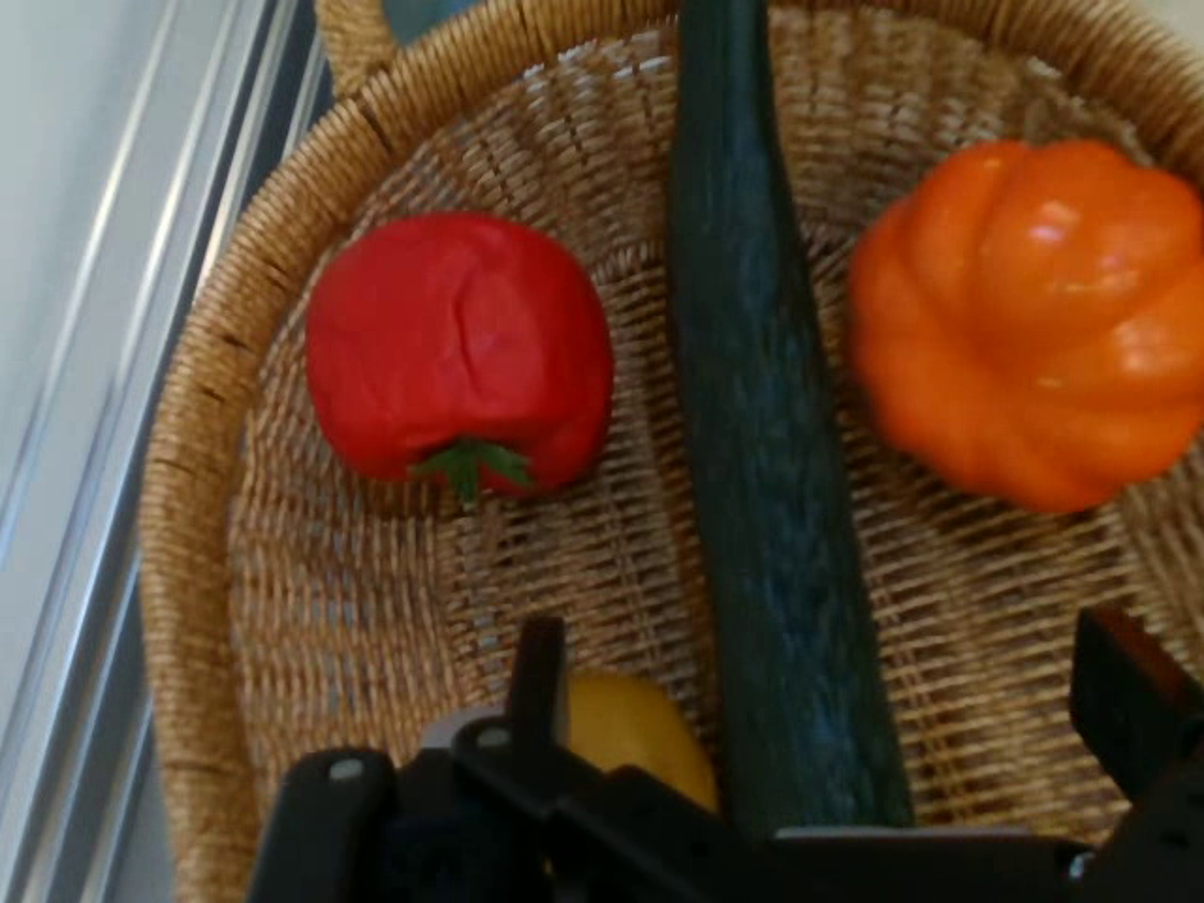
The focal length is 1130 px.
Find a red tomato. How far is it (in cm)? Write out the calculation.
Location: (463, 347)
Edges: (307, 339), (612, 357)
Size in the image = √((612 - 307)² + (357 - 339)²) = 306 px
True size ≈ 7.5 cm
Depth = focal length × true size / size in the image = 1130 × 7.5 / 306 = 27.7 cm
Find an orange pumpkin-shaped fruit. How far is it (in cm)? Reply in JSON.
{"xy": [1037, 311], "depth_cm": 22.5}
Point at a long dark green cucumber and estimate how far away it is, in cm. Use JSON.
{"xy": [764, 435], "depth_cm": 24.9}
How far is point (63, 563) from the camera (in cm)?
39.4
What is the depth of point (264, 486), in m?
0.296
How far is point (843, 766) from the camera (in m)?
0.232
